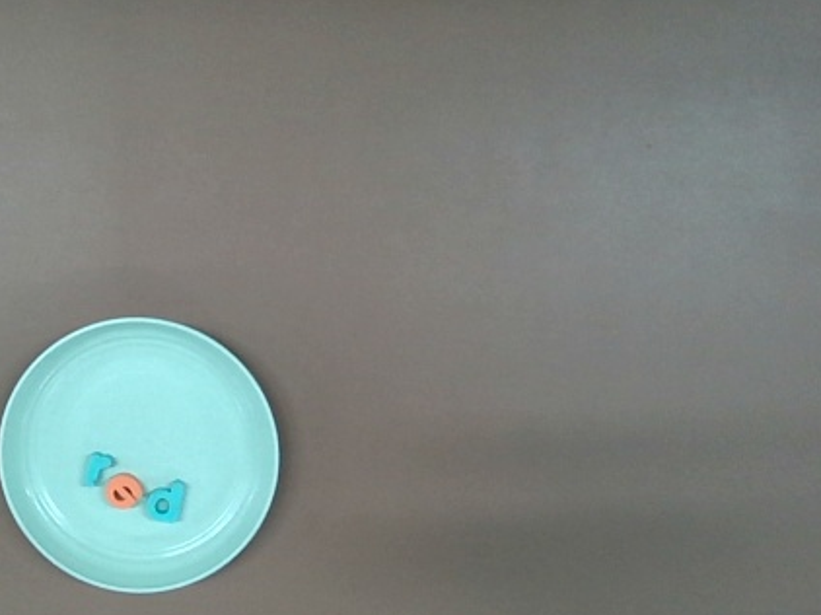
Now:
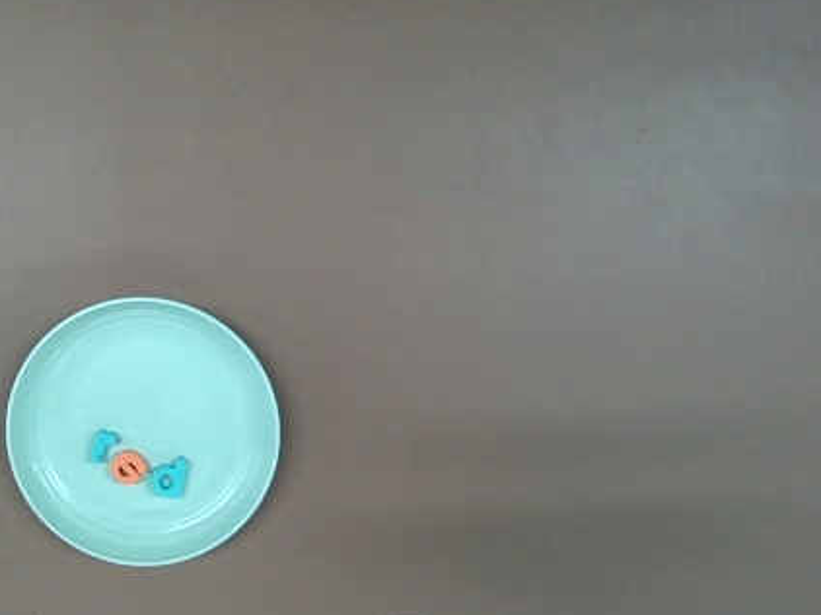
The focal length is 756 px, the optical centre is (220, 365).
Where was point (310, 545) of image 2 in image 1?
[310, 571]
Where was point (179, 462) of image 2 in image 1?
[176, 485]
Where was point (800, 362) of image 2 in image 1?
[812, 383]
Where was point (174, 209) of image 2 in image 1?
[170, 227]
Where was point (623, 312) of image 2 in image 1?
[630, 332]
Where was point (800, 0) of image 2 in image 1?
[809, 15]
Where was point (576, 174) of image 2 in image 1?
[582, 191]
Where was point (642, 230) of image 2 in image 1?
[650, 248]
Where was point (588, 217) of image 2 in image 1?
[594, 234]
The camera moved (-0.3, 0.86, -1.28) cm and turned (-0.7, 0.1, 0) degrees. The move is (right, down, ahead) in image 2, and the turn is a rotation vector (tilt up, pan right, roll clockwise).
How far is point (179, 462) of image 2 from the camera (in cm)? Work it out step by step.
In image 1: (176, 485)
Lens distortion: small
Corrected for the turn = (176, 485) rotated by (0.7, -0.1, 0) degrees = (175, 476)
Parallax in y = 476 - 462 = 14 px
Pixels from centre = 476 - 365 = 111 px
Depth = (focal length * move down - pixels from centre * move ahead) / parallax = (756 * 0.86 - 111 * (-1.28)) / 14 = (650.16 - (-142.08)) / 14 = 792.24 / 14 = 56.6 cm
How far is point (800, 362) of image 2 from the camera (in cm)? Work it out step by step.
In image 1: (812, 383)
Lens distortion: small
Corrected for the turn = (812, 383) rotated by (0.7, -0.1, 0) degrees = (810, 374)
Parallax in y = 374 - 362 = 12 px
Pixels from centre = 374 - 365 = 9 px
Depth = (focal length * move down - pixels from centre * move ahead) / parallax = (756 * 0.86 - 9 * (-1.28)) / 12 = (650.16 - (-11.52)) / 12 = 661.68 / 12 = 55.1 cm
